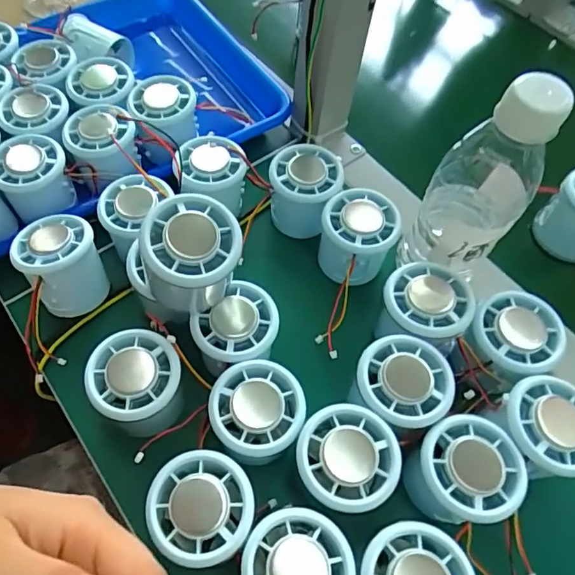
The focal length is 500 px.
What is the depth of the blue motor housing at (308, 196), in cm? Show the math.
Edge pixels: (306, 143), (306, 239)
Physical size: about 7.9 cm
Apparent size = 239 - 143 = 96 px
Depth = focal length * physical size / apparent size = 500 * 7.9 / 96 = 41.1 cm
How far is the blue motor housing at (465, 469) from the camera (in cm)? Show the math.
Edge pixels: (403, 473), (527, 473)
Physical size: about 7.6 cm
Apparent size = 527 - 403 = 124 px
Depth = focal length * physical size / apparent size = 500 * 7.6 / 124 = 30.6 cm
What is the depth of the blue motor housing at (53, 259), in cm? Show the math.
Edge pixels: (34, 220), (100, 305)
Physical size: about 7.7 cm
Apparent size = sqrt((100 - 34)^2 + (305 - 220)^2) = 108 px
Depth = focal length * physical size / apparent size = 500 * 7.7 / 108 = 35.6 cm
